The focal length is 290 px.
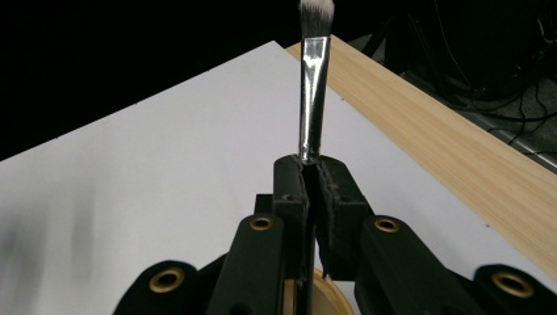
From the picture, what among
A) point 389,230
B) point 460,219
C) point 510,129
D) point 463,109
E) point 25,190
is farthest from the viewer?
point 463,109

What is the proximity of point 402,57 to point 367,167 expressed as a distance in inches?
47.51

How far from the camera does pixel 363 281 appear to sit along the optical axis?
71 millimetres

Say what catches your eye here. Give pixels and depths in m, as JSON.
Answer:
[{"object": "brush", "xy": [313, 79], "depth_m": 0.091}]

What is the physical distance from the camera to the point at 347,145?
306 millimetres

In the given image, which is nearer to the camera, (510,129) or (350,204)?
(350,204)

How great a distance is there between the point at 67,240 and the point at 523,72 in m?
1.45

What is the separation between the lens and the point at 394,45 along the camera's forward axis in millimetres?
1257

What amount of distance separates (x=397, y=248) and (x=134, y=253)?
0.28m

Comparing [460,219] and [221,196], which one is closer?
[460,219]

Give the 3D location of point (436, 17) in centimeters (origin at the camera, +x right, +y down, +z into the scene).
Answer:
(62.4, -55.0, 111.4)

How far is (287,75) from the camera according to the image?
411 mm

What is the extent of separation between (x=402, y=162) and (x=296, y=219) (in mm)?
234

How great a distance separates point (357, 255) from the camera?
75mm

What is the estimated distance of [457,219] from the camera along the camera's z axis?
0.23 m

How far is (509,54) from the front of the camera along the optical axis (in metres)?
1.05

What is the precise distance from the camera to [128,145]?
1.271 feet

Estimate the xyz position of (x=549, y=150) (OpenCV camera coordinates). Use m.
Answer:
(0.945, -0.024, 0.988)
